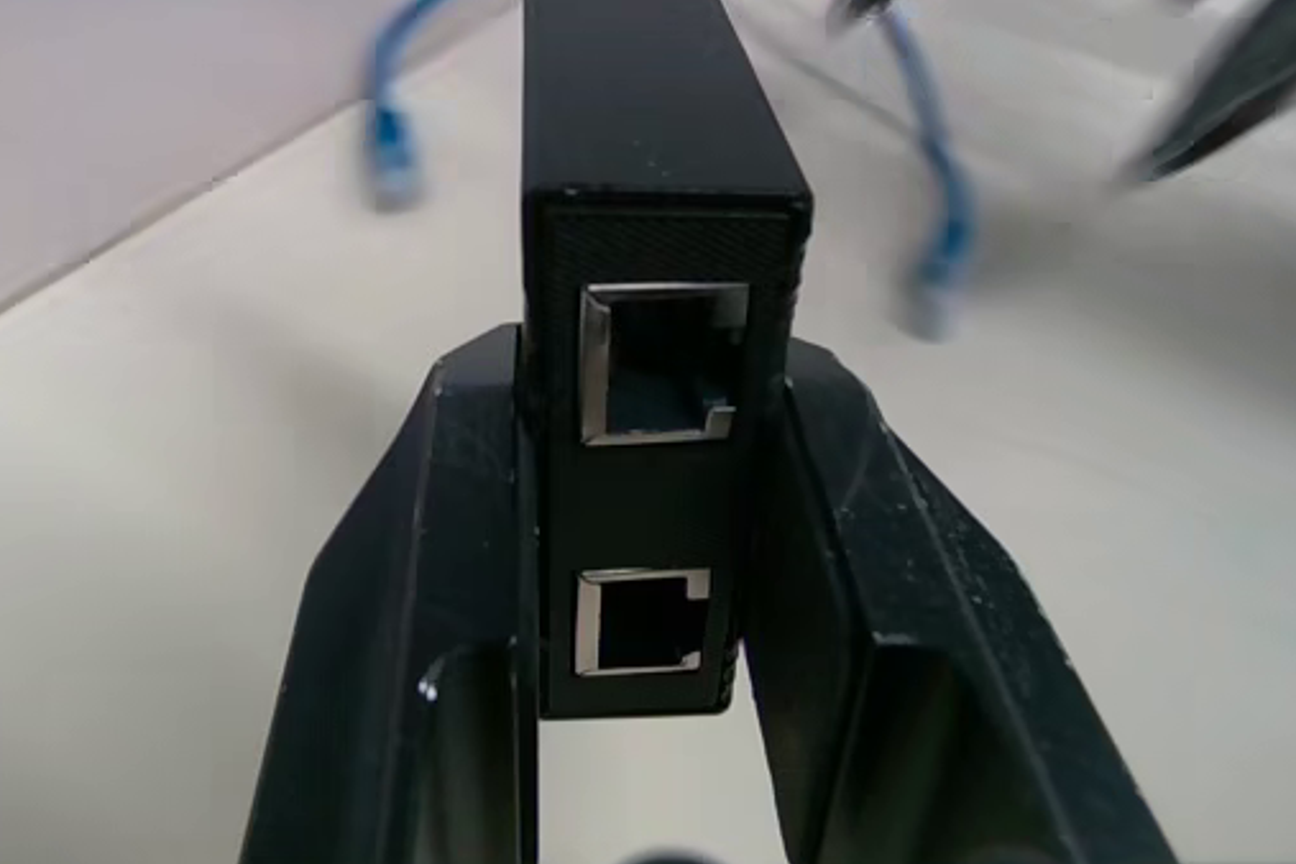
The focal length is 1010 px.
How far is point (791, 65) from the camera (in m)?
0.323
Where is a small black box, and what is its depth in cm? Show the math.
Location: (668, 200)
Endpoints: (525, 346), (786, 346)
Apparent span = 786 - 525 = 261 px
Physical span ~ 1.9 cm
Depth = focal length * physical span / apparent span = 1010 * 1.9 / 261 = 7.4 cm
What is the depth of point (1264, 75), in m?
0.189
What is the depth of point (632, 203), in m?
0.067
